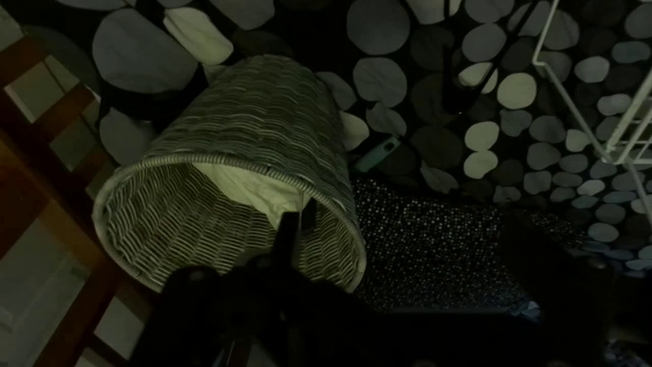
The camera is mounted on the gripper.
- the spot at (x=15, y=225)/the spot at (x=631, y=197) closer to camera: The spot at (x=15, y=225)
- depth reading for the spot at (x=133, y=292): 71.2cm
- range the spot at (x=459, y=162) to the spot at (x=406, y=155): 8.6cm
- camera range to the spot at (x=28, y=124): 51.5cm
- true distance the spot at (x=631, y=197) to the spot at (x=28, y=124): 93.6cm
- the spot at (x=459, y=162) depth value: 59.8cm
